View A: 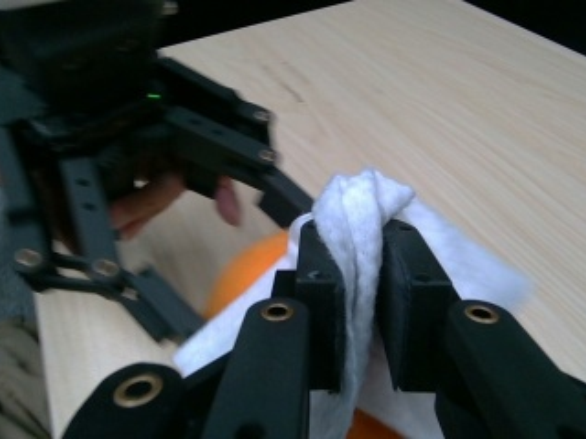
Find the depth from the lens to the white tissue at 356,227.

approx. 8.7 centimeters

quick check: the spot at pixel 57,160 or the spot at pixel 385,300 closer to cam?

the spot at pixel 385,300

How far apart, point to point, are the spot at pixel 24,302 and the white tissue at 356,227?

approx. 123.1 centimeters

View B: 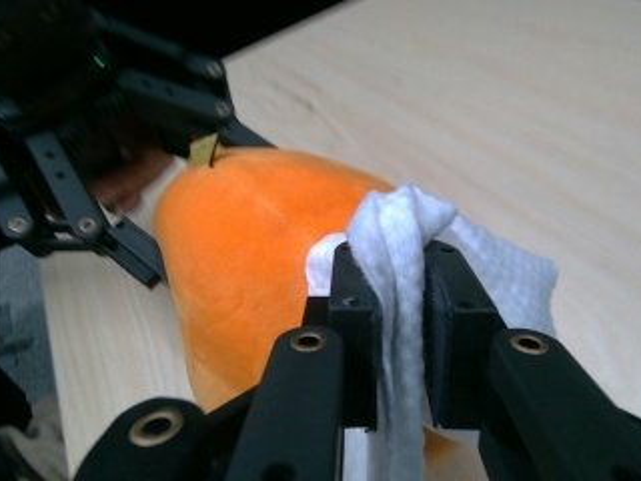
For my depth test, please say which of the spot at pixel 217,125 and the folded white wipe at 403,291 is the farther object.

the spot at pixel 217,125

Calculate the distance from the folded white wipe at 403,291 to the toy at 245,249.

approx. 4.8 centimeters

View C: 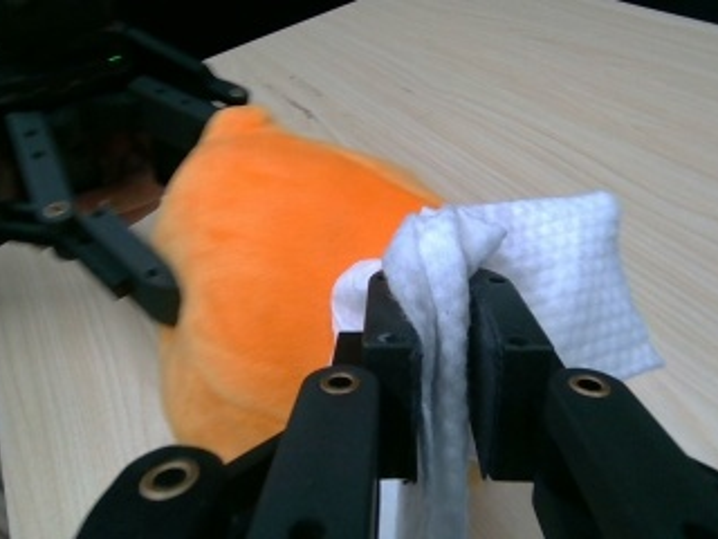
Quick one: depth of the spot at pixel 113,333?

approx. 28.2 centimeters

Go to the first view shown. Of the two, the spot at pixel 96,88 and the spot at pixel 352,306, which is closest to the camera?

the spot at pixel 352,306

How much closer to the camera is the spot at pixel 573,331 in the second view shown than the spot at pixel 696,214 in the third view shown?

6.1 centimeters

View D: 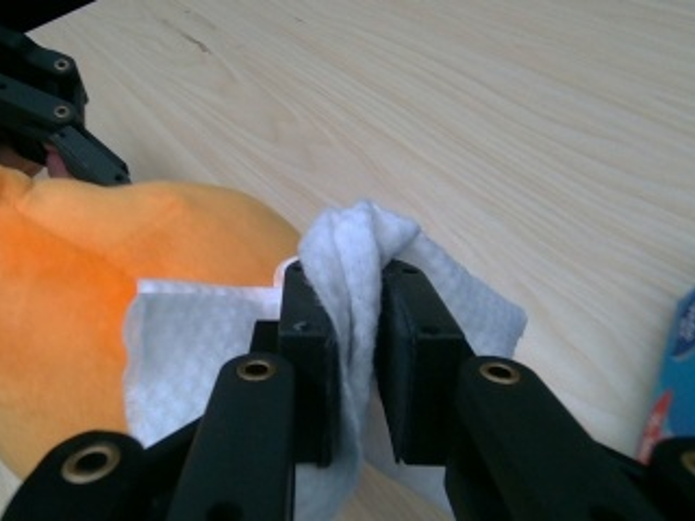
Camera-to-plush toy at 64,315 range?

approx. 11.1 centimeters

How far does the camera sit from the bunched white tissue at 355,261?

approx. 8.8 centimeters

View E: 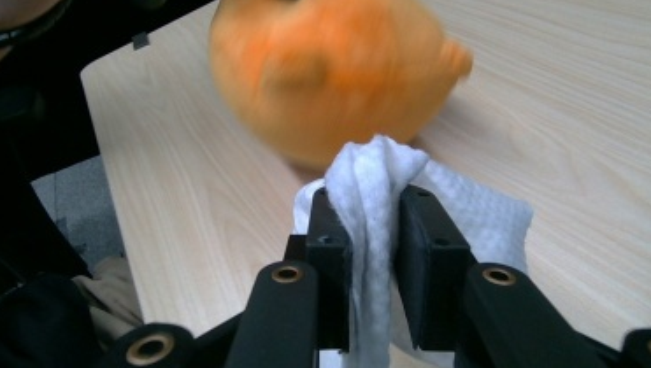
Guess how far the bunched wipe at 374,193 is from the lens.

approx. 8.6 centimeters

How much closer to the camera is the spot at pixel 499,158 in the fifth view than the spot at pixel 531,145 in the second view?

7.6 centimeters

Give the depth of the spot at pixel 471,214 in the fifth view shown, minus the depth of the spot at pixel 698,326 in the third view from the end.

-12.1 centimeters

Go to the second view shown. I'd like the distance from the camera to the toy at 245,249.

approx. 11.6 centimeters

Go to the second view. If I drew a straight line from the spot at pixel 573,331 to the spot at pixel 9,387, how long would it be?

approx. 53.9 centimeters

